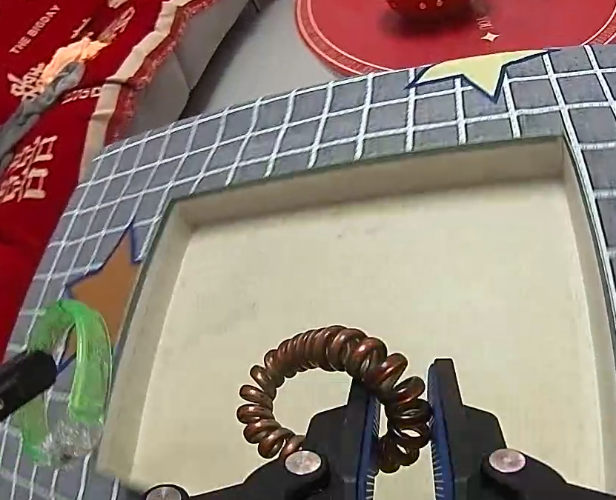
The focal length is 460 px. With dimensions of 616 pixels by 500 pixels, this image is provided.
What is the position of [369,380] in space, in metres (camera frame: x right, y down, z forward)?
(0.014, 0.032, 0.108)

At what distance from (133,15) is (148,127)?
535mm

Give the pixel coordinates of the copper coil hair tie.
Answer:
(294, 358)

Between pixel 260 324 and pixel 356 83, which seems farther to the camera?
pixel 356 83

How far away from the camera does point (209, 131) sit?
0.462 metres

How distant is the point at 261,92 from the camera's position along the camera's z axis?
1.578 m

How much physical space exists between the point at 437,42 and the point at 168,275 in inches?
19.82

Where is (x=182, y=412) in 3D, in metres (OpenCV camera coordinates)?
(-0.085, 0.103, 0.277)

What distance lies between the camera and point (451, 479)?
67 millimetres

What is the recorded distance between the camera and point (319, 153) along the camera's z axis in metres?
0.362

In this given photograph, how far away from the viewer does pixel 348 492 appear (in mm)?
69

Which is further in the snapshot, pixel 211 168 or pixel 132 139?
pixel 132 139

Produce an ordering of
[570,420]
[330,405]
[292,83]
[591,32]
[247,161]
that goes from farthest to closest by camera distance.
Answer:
[292,83], [591,32], [247,161], [330,405], [570,420]

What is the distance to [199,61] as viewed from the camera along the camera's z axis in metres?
1.558

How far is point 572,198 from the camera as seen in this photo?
0.229m

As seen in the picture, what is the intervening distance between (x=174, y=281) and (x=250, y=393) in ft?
0.770

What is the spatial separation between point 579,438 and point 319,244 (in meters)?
0.197

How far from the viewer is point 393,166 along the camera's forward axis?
0.923 ft
